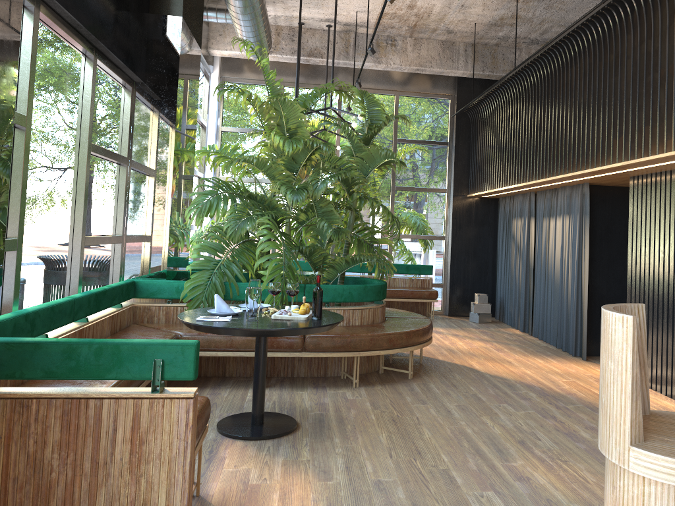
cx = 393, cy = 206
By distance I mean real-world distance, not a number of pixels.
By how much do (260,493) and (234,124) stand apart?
7466 millimetres

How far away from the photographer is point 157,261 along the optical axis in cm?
531

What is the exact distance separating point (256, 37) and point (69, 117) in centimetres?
301

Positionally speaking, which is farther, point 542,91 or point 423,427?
point 542,91

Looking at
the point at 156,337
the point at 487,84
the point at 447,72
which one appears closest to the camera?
the point at 156,337

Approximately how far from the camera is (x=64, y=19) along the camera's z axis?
3749 millimetres

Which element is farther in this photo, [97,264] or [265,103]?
[265,103]

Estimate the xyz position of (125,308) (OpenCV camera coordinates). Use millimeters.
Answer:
(-2371, 908, 5185)

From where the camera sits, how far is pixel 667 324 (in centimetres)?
525

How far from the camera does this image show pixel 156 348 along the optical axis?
2.48 m

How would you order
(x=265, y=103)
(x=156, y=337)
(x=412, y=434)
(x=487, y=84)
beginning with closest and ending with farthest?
1. (x=412, y=434)
2. (x=156, y=337)
3. (x=265, y=103)
4. (x=487, y=84)

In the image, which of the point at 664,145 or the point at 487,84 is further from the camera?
the point at 487,84

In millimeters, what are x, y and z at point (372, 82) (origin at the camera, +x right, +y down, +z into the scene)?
(-362, -2101, 9898)

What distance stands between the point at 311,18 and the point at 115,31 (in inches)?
174

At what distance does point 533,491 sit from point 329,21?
23.6ft

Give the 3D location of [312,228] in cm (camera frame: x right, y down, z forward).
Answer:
(-80, 22, 584)

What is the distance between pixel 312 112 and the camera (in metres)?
7.18

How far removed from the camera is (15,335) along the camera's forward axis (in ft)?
9.91

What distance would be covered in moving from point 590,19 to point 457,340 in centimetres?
418

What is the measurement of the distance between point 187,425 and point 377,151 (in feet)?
12.8

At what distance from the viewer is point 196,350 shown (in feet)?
8.24

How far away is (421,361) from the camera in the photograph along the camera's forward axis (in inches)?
241

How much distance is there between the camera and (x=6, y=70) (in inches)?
92.2
